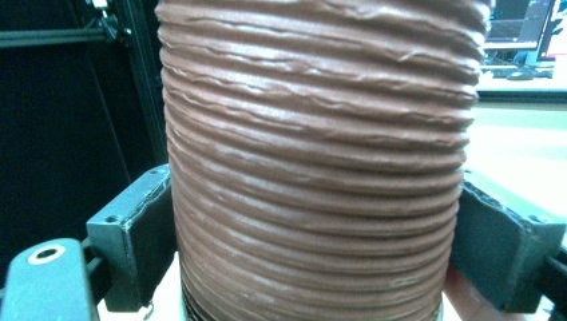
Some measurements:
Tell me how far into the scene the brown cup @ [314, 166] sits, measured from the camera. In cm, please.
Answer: Approximately 5.2 cm
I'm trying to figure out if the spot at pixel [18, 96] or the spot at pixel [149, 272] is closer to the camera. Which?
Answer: The spot at pixel [149, 272]
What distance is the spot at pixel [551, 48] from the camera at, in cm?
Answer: Approximately 134.2 cm
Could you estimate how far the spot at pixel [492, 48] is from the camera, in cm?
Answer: Approximately 141.9 cm
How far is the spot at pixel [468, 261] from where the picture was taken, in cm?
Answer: Approximately 7.6 cm
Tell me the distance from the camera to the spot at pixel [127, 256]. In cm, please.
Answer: Approximately 6.6 cm
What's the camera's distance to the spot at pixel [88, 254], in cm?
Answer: Approximately 6.5 cm
